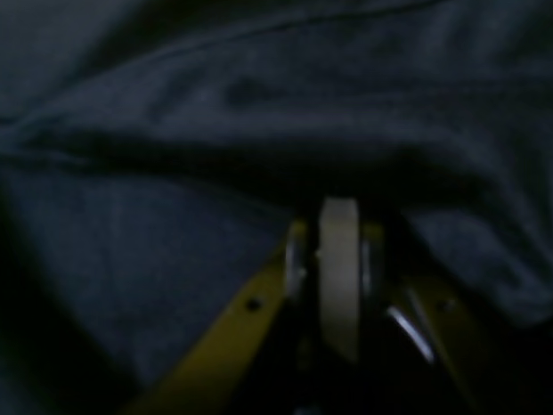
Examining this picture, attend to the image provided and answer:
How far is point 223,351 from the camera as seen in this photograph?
2.82 inches

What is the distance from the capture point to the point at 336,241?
0.308ft

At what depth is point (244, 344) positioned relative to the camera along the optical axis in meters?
0.07

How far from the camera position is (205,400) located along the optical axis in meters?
0.06

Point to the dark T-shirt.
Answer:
[218, 91]
